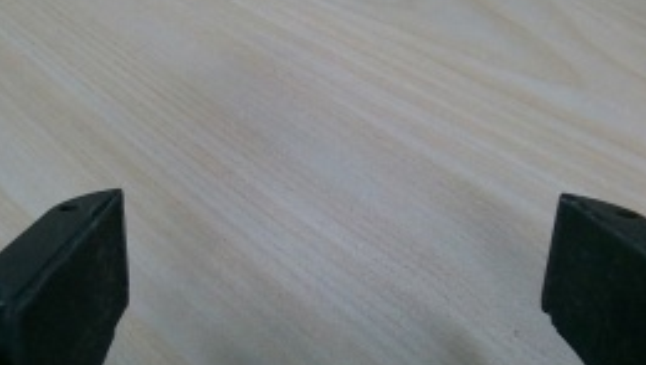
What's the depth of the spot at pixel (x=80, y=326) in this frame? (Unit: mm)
Approximately 74mm.
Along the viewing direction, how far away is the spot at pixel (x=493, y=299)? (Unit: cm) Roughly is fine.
Approximately 13cm.
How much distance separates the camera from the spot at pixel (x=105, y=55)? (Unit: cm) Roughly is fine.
Approximately 16cm.
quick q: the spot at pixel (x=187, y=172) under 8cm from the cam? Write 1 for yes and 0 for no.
0
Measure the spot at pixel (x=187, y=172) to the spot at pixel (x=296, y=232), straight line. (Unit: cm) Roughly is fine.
Approximately 3cm.
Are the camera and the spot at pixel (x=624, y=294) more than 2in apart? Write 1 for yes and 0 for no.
1
